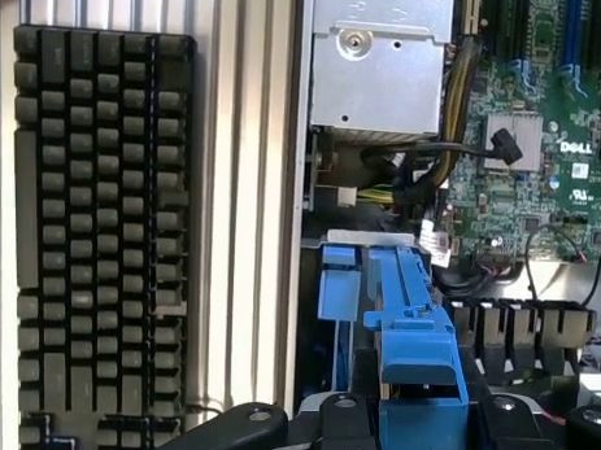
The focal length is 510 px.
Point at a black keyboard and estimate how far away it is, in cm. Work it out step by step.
Location: (104, 101)
Opposite edges: (17, 270), (186, 270)
Span in the image = 186 - 17 = 169 px
True span ≈ 12.2 cm
Distance = focal length * true span / span in the image = 510 * 12.2 / 169 = 36.8 cm
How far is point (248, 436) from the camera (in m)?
0.096
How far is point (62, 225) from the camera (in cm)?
37.2
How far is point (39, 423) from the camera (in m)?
0.392
